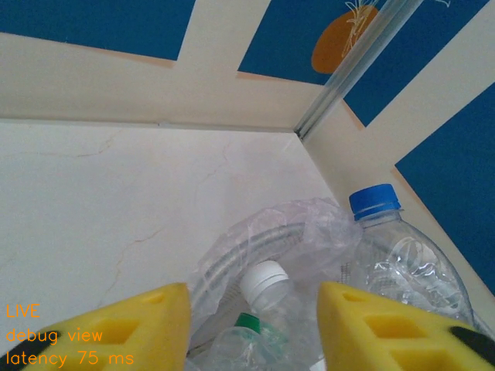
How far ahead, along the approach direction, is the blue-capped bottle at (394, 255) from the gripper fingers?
roughly 3.4 inches
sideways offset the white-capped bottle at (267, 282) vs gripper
0.4 inches to the right
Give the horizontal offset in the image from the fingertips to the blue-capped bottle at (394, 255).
3.6 inches to the right
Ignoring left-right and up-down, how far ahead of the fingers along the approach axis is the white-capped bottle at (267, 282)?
roughly 3.2 inches
